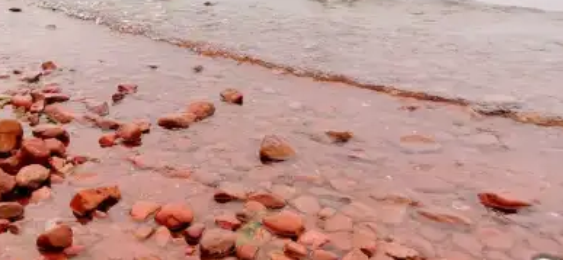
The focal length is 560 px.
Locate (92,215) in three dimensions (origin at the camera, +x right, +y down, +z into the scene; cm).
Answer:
(-166, 76, 477)

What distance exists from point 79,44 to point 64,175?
5664mm

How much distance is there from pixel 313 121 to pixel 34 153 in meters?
3.54

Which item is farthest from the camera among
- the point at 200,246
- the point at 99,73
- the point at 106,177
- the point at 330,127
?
the point at 99,73

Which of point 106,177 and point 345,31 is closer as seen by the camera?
point 106,177

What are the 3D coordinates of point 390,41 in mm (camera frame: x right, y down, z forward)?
(2164, -1839, 11986)

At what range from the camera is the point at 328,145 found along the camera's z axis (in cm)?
666

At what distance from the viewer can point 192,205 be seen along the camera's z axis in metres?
5.15

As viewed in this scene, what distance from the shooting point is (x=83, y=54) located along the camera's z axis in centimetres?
969

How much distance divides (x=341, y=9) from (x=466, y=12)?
3068 mm

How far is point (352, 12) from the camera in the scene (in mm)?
14781

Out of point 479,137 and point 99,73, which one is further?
point 99,73

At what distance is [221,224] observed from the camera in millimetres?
4830

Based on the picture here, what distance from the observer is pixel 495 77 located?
32.2 feet

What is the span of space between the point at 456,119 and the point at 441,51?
3804 mm

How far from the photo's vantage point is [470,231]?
520cm

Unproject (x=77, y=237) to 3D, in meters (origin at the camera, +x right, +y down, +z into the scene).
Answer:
(-1.68, 0.89, 4.46)

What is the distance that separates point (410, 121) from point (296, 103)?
1.50 m

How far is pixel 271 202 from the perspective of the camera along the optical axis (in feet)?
17.1

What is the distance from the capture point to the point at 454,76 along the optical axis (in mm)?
9790

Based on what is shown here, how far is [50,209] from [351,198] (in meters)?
2.80

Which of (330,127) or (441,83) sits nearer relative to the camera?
(330,127)

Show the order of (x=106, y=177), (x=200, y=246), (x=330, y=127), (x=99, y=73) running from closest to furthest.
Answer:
(x=200, y=246) < (x=106, y=177) < (x=330, y=127) < (x=99, y=73)
